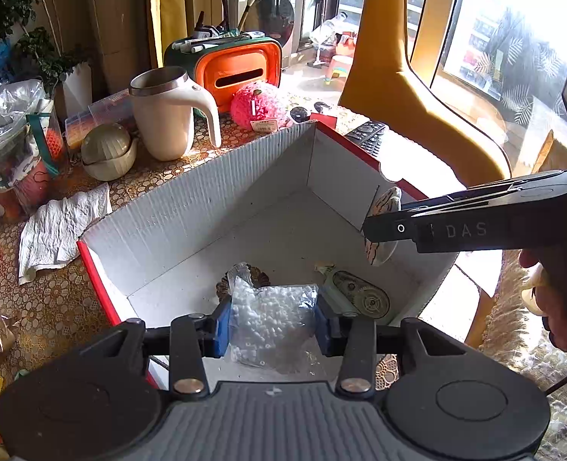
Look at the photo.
**Question:** Which of the pink fluffy ball at (259, 104) and the crumpled white cloth at (62, 228) is at the greater distance from the camera?
A) the pink fluffy ball B) the crumpled white cloth
**Answer:** A

**Question:** How much distance lies between the orange caddy at (237, 75) and the pink fluffy ball at (259, 104), point to point?
A) 15.1 cm B) 4.7 cm C) 8.5 cm
**Answer:** C

**Question:** What distance separates the orange caddy at (237, 75) from the camera?
A) 70.8 cm B) 44.7 cm C) 177.4 cm D) 112.1 cm
**Answer:** B

**Question:** Is the geared gadget at (363, 296) further away from the camera than the cream mug at (165, 113)?
A) Yes B) No
**Answer:** B

**Question:** How far apart are the cream mug at (165, 113) and the geared gadget at (363, 296) in real space, point to point?
A) 34.2 cm B) 91.5 cm C) 55.9 cm
**Answer:** A

**Question:** How far from the crumpled white cloth at (62, 228) is the surface at (348, 282)?
A) 72.3 cm B) 39.0 cm
**Answer:** B

**Question:** How far into the scene is the surface at (348, 282), counting from the camera?
A) 29.0 cm B) 48.6 cm
**Answer:** A

**Question:** Looking at this photo, what's the depth of the surface at (157, 40)?
A) 242.3 cm B) 107.0 cm C) 364.6 cm D) 161.0 cm
**Answer:** B

